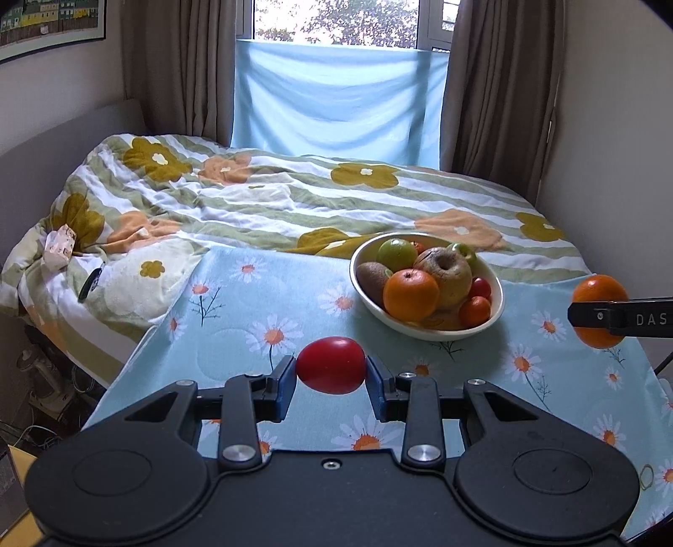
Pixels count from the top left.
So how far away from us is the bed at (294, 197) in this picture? About 0.999 m
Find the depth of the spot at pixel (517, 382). About 0.286 m
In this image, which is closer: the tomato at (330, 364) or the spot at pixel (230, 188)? The tomato at (330, 364)
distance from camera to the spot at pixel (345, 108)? About 1.395 m
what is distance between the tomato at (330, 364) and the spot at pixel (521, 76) About 1.598 m
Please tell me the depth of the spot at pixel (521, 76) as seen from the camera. About 0.990 m
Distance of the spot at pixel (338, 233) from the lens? About 0.842 m
